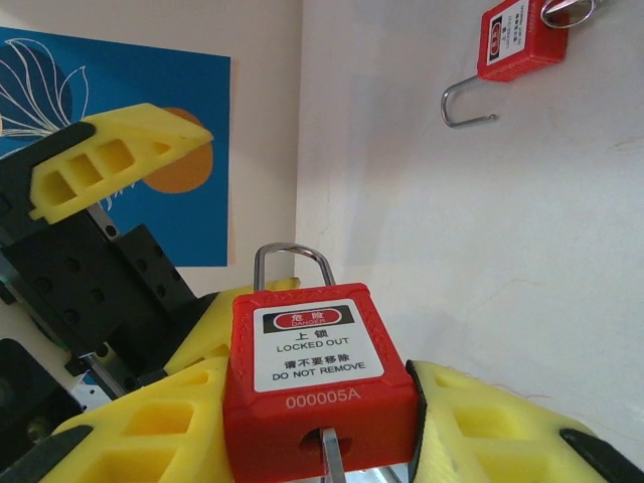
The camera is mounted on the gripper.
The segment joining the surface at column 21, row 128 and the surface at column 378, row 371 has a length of 83.5 centimetres.
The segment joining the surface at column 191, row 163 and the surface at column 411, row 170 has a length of 53.3 centimetres.
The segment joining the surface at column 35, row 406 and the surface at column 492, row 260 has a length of 24.4 centimetres.
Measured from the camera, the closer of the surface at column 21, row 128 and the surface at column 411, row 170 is the surface at column 411, row 170.
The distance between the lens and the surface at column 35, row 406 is 13.1 centimetres.
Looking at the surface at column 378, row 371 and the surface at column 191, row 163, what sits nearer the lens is the surface at column 378, row 371.
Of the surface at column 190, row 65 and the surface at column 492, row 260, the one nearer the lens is the surface at column 492, row 260.
